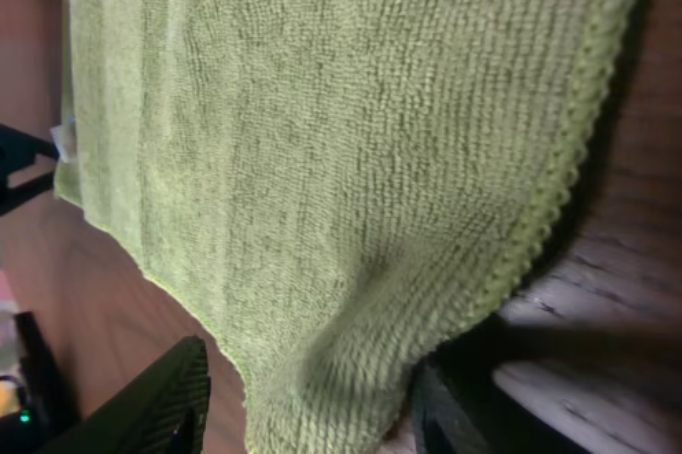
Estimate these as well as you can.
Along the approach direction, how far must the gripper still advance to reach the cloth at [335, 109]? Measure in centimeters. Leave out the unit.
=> 2.8
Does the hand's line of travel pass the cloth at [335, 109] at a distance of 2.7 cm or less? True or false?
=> False
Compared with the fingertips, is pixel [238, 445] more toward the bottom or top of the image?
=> Bottom
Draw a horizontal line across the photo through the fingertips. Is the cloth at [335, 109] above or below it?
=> Above
